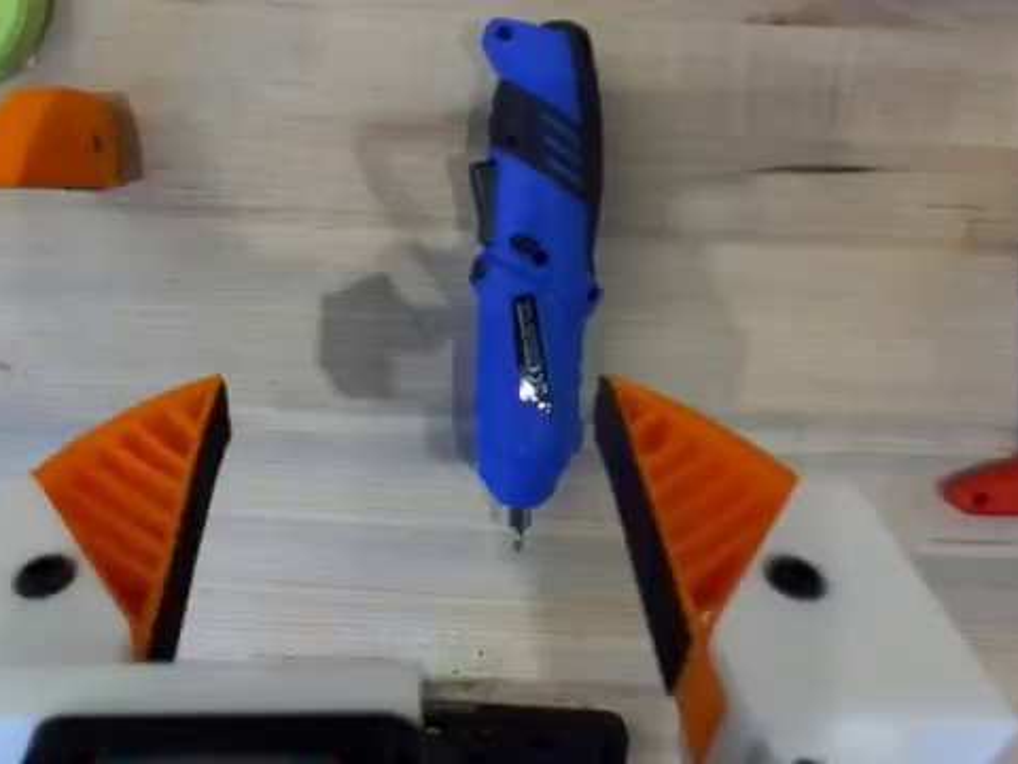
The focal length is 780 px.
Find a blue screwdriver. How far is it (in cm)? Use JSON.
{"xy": [539, 172], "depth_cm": 30.9}
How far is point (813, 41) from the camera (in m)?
0.328
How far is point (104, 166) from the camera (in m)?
0.322
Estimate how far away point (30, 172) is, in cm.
27.2
